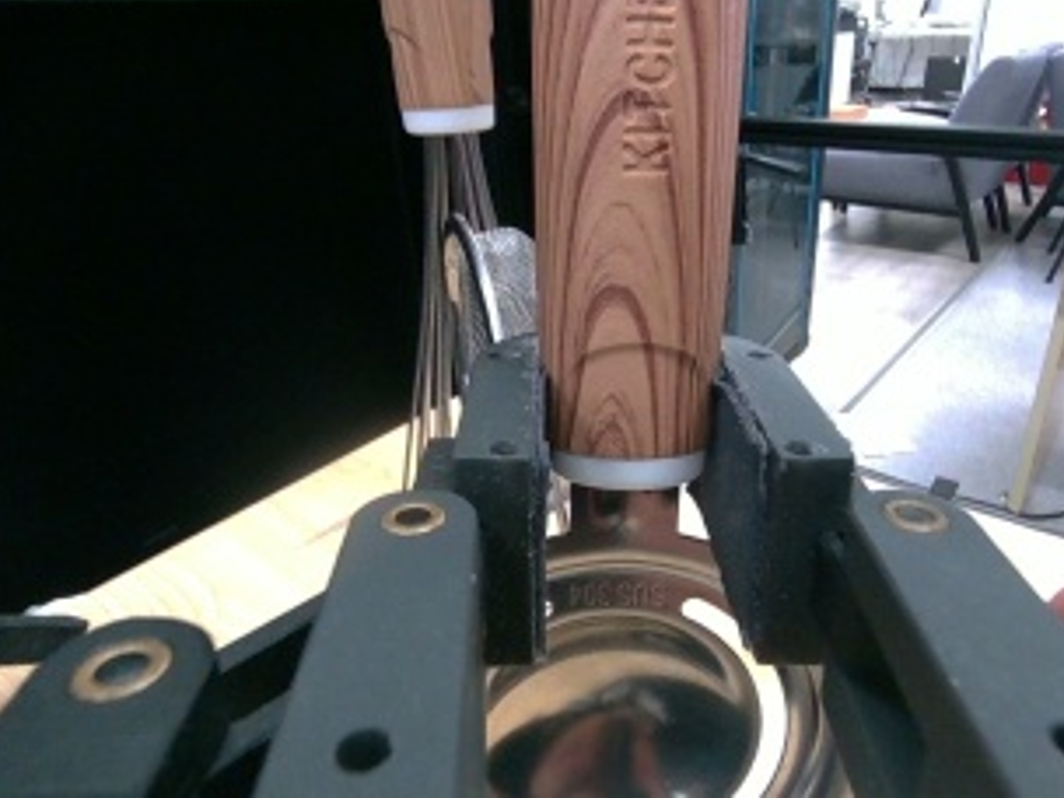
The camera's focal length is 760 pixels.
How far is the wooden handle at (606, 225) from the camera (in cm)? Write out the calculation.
Actual size ≈ 2.3 cm
Edges: (537, 225), (729, 225)
Size in the image = 729 − 537 = 192 px
Distance = focal length × actual size / size in the image = 760 × 2.3 / 192 = 9.1 cm
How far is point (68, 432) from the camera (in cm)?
106.8
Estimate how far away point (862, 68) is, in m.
4.601
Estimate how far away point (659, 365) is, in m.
0.090
